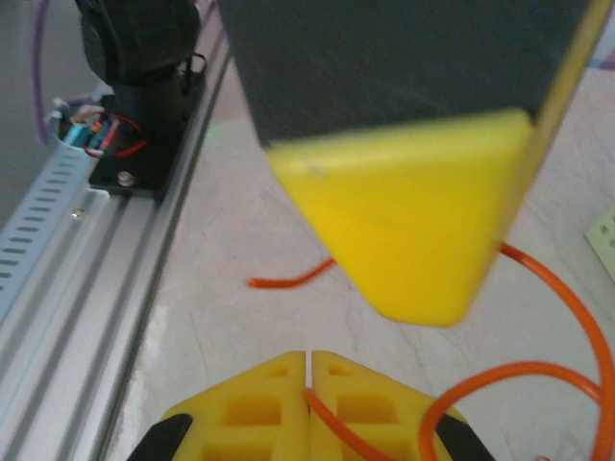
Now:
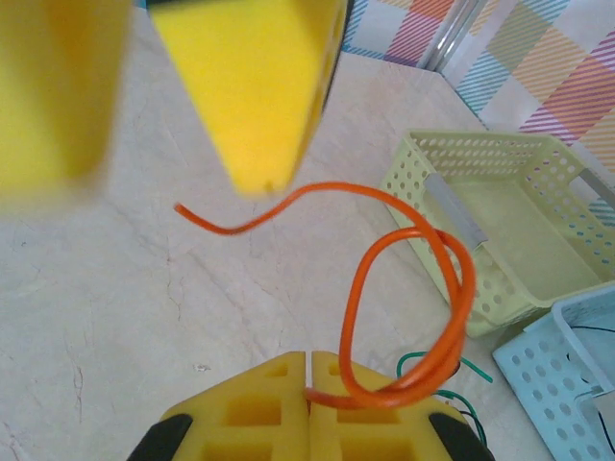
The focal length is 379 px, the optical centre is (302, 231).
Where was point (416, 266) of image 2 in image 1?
out of view
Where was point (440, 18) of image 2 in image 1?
out of view
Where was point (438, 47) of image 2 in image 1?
out of view
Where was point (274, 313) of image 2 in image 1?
[451, 361]
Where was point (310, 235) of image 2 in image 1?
[497, 279]
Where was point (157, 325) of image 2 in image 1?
[335, 351]
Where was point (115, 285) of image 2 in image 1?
[302, 306]
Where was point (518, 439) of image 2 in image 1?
out of view
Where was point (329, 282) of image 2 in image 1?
[516, 337]
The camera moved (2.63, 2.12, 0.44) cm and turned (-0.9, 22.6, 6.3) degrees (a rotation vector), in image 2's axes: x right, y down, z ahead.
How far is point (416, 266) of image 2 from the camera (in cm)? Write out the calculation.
Same point in image 1: out of view, so can't triangulate
Estimated depth ≈ 38.5 cm
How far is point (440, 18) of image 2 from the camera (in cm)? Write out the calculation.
Same point in image 1: out of view, so can't triangulate
Estimated depth ≈ 73.9 cm
